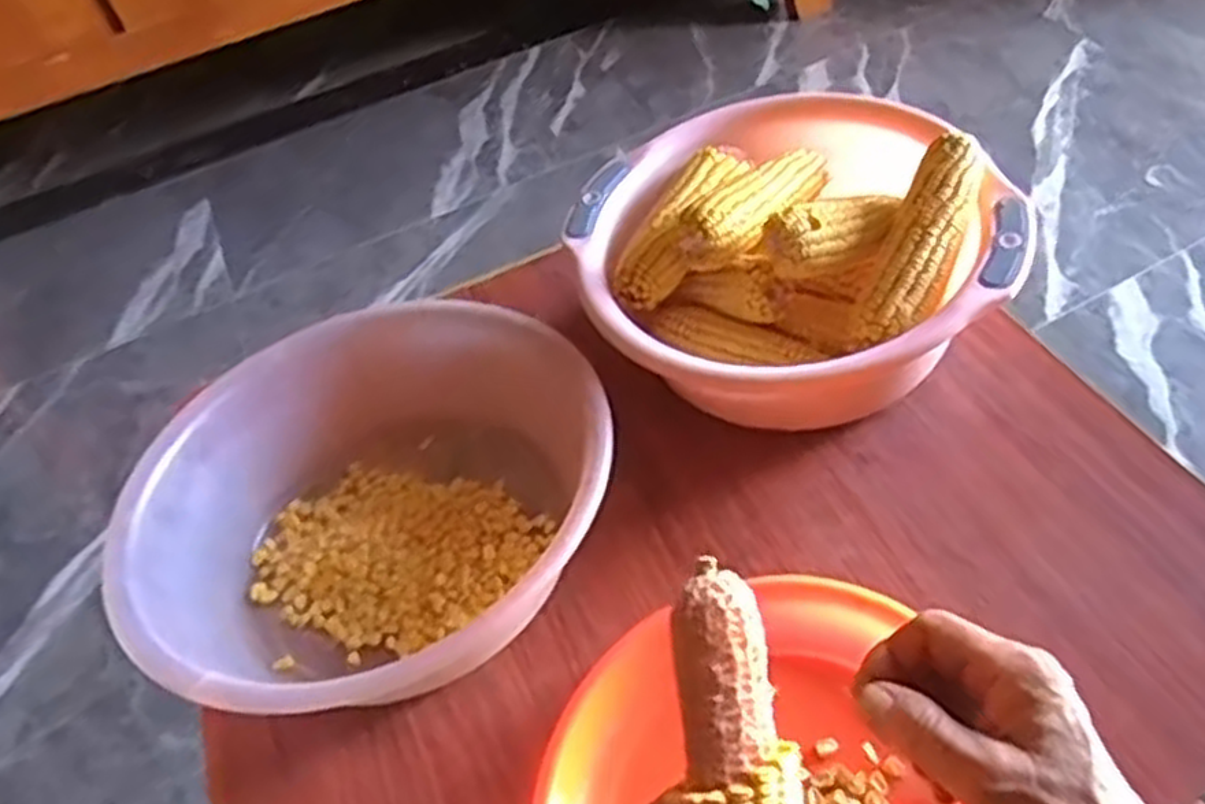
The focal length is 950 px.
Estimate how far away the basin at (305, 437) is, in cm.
58.8
